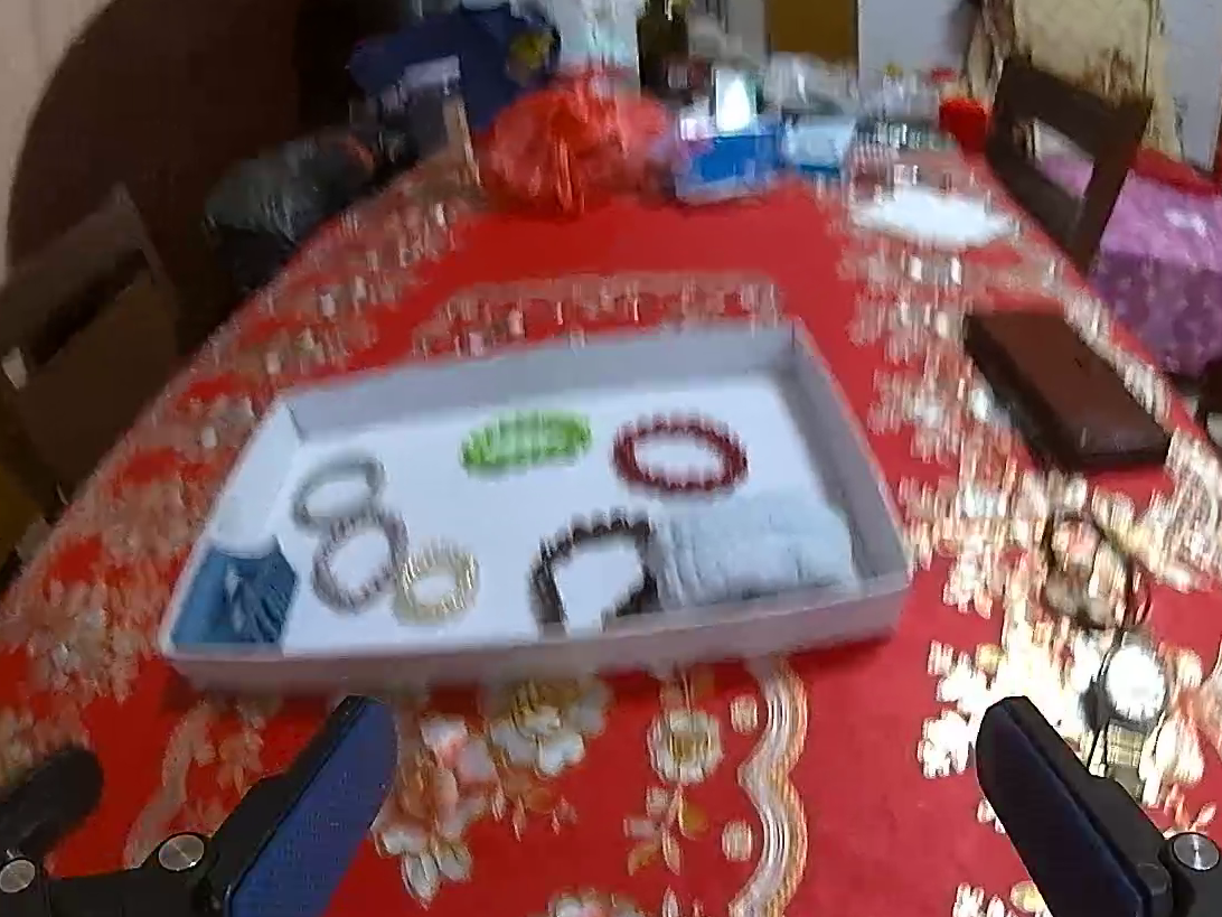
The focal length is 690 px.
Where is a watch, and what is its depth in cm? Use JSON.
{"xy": [1136, 692], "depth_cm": 22.8}
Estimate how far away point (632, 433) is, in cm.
38.6
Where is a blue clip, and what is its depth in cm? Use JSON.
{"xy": [237, 597], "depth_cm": 29.1}
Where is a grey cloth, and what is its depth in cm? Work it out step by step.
Position in the image: (761, 558)
Endpoints: (648, 560), (851, 534)
Size in pixels = √((851 − 648)² + (560 − 534)²) = 205 px
Physical size ≈ 8.2 cm
Depth = focal length × physical size / size in pixels = 690 × 8.2 / 205 = 27.6 cm
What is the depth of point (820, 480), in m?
0.352
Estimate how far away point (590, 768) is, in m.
0.246
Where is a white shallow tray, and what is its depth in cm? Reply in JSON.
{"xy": [839, 429], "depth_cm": 34.3}
